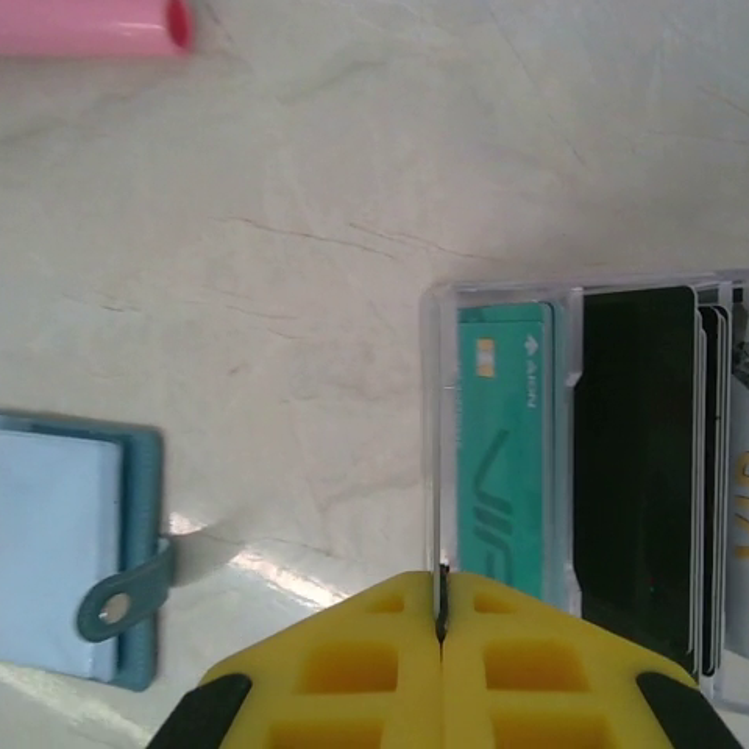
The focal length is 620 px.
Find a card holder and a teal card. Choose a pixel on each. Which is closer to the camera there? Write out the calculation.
Card holder: pixel (58, 576), depth: about 23.9 cm
Teal card: pixel (506, 339), depth: about 16.6 cm
Comparison: 16.6 < 23.9
Closer: teal card
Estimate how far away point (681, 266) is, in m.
0.19
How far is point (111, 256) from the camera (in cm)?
23.6
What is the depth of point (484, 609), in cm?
7.9
